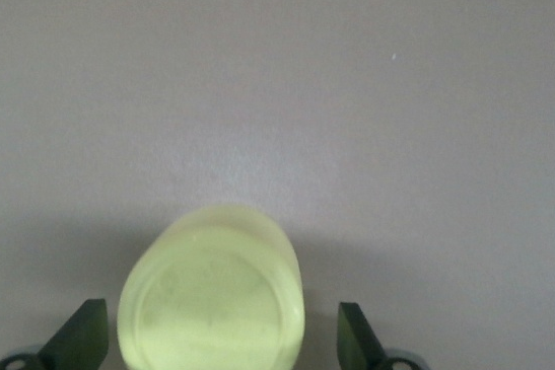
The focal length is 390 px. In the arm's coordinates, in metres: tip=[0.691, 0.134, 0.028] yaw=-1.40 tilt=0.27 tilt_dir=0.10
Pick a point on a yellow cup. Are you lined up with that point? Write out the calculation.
Yellow cup: at (211, 304)
Where the gripper would land: (226, 312)
Gap right in the image ≈ -0.003 m
Gap up in the image ≈ 0.013 m
Image right, in the arm's axes = (cos(yaw), sin(yaw)) = (cos(-1.40), sin(-1.40)) = (0.170, -0.985)
Image up, in the arm's axes = (-sin(yaw), cos(yaw)) = (0.985, 0.170)
Move = gap right * image right + gap up * image up = -0.003 * (0.170, -0.985) + 0.013 * (0.985, 0.170) = (0.012, 0.005) m
Goal = tip + move = (0.691, 0.134) + (0.012, 0.005) = (0.703, 0.139) m
Length of the move = sqrt(0.012^2 + 0.005^2) = 0.013 m
Lined up (within 0.02 m)? 0.013 < 0.02, so yes
